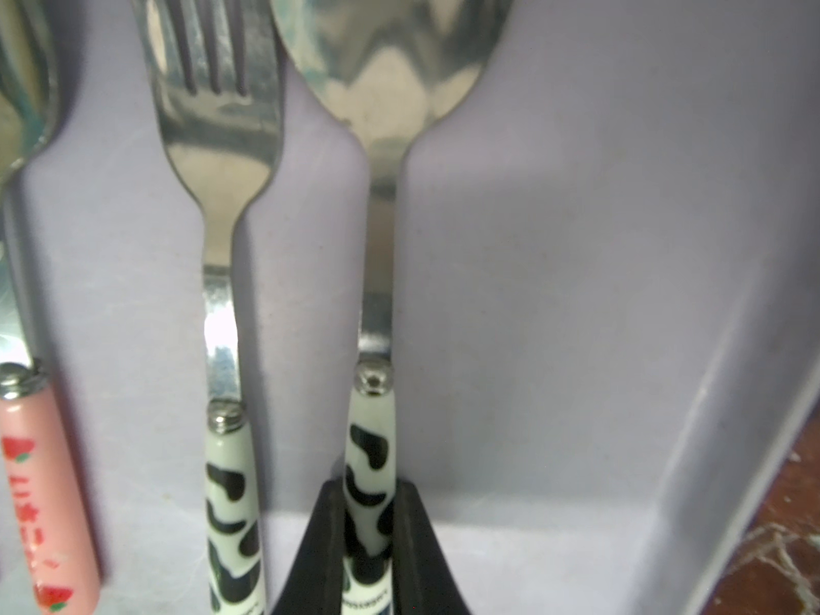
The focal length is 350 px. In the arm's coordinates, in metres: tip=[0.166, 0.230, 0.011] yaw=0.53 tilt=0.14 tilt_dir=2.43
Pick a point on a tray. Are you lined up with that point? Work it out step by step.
Tray: pixel (634, 216)
Where the gripper would land: (375, 499)
Gap right in the image: about 0.051 m
Gap up in the image: about 0.072 m
Image right, in the arm's axes = (cos(yaw), sin(yaw)) = (cos(0.53), sin(0.53)) = (0.863, 0.506)
Image up, in the arm's axes = (-sin(yaw), cos(yaw)) = (-0.506, 0.863)
Move = gap right * image right + gap up * image up = 0.051 * (0.863, 0.506) + 0.072 * (-0.506, 0.863) = (0.008, 0.088) m
New position = tip + move = (0.166, 0.230) + (0.008, 0.088) = (0.174, 0.318) m
Distance to move = sqrt(0.008^2 + 0.088^2) = 0.088 m
Lined up (within 0.02 m)? 0.088 >= 0.02, so no
